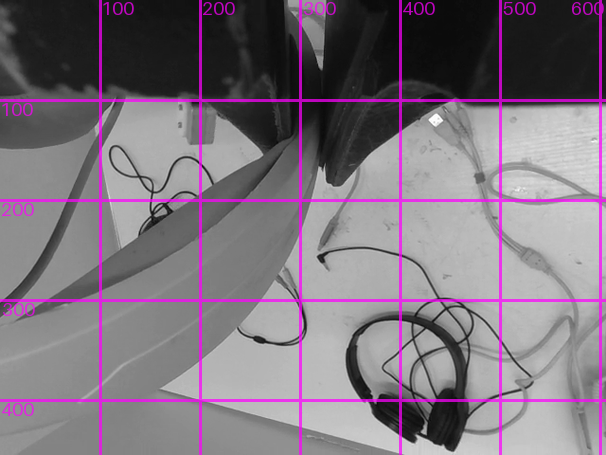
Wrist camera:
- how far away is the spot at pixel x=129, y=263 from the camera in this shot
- 8.1 cm
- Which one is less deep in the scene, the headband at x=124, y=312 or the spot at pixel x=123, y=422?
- the headband at x=124, y=312
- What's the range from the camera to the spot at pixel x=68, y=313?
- 6.7 cm
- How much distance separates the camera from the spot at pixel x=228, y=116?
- 8.6 cm
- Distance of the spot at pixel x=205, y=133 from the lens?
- 37.6 cm
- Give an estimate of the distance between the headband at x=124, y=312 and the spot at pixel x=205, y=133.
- 32.8 cm
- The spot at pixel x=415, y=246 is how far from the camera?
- 52.9 cm
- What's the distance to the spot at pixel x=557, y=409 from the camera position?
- 48.7 cm
